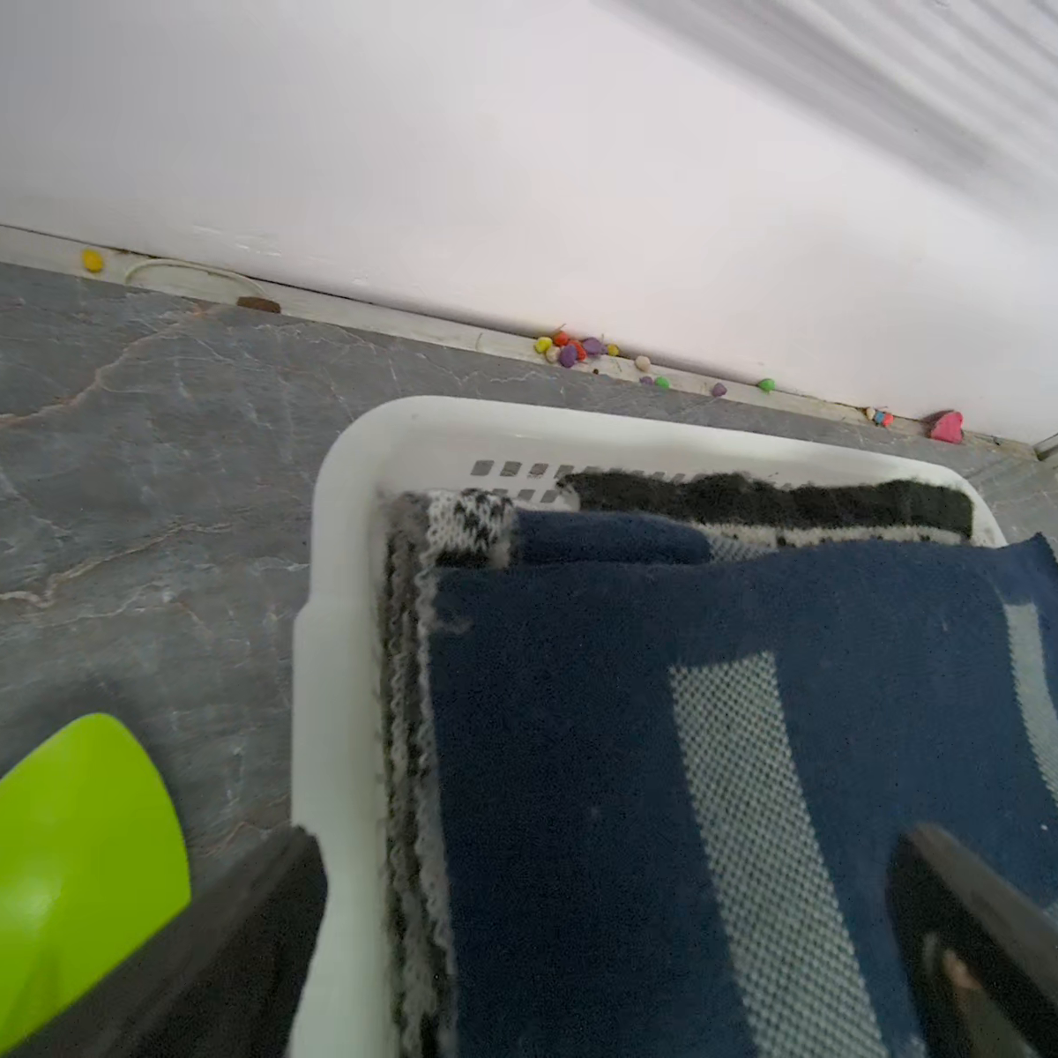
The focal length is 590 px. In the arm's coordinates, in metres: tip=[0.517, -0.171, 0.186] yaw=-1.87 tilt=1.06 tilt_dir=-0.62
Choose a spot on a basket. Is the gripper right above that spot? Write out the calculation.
Basket: pixel (426, 443)
Going straight down, the gripper lands at: (537, 859)
Error right in the image ≈ -0.026 m
Error up in the image ≈ 0.104 m
Image right, in the arm's axes = (cos(yaw), sin(yaw)) = (cos(-1.87), sin(-1.87)) = (-0.295, -0.956)
Image up, in the arm's axes = (-sin(yaw), cos(yaw)) = (0.956, -0.295)
Move = error right · image right + error up · image up = -0.026 · (-0.295, -0.956) + 0.104 · (0.956, -0.295) = (0.107, -0.006) m
New position = tip + move = (0.517, -0.171) + (0.107, -0.006) = (0.624, -0.177) m
Distance to move = √(0.107² + (-0.006)²) = 0.107 m
Lined up (within 0.02 m)? 0.107 ≥ 0.02, so no
